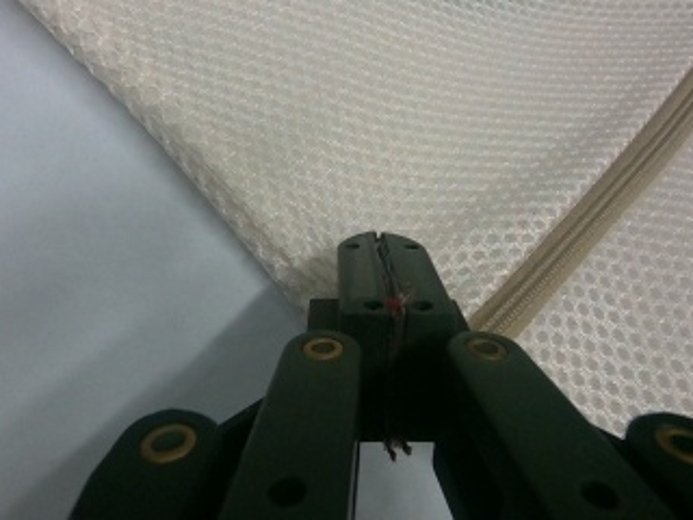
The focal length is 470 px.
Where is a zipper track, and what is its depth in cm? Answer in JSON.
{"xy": [514, 306], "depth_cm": 10.3}
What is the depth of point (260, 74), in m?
0.124
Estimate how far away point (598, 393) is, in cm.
10.3
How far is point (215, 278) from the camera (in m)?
0.107
